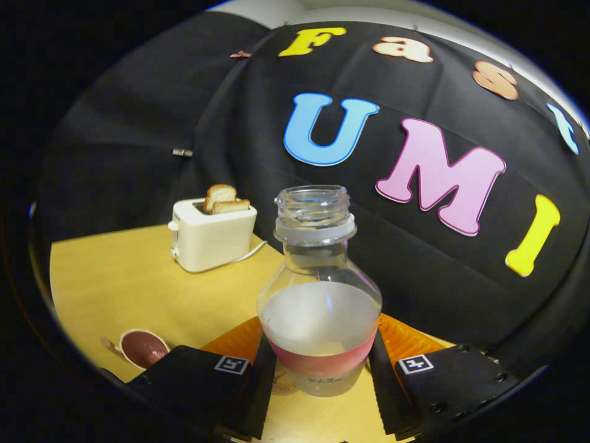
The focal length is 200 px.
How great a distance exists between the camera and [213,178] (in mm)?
908

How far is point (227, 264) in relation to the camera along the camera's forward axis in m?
0.527

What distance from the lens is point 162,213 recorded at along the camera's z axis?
99.2 centimetres

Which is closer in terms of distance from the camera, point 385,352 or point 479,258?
point 385,352

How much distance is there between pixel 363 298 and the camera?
0.081m

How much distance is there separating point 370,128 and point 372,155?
4.12 inches

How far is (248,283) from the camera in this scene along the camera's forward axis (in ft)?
1.541

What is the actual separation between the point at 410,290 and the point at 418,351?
55.1cm

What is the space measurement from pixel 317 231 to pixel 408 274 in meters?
0.565

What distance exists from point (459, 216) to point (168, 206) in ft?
4.369

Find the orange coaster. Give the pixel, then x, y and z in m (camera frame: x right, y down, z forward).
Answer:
(404,337), at (0.059, 0.076, 0.083)

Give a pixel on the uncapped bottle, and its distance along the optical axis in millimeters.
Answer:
[319, 295], 80 millimeters

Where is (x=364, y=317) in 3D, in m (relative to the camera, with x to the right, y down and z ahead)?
(0.030, 0.049, 0.077)

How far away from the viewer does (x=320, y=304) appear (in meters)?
0.078

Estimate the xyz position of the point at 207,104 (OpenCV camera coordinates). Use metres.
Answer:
(-0.540, -0.770, 0.893)

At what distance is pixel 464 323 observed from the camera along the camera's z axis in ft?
1.325

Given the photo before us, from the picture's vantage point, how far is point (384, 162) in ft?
1.694

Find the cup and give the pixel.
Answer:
(142, 347)

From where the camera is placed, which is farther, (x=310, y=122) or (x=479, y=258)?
(x=310, y=122)

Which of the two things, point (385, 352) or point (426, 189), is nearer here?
point (385, 352)
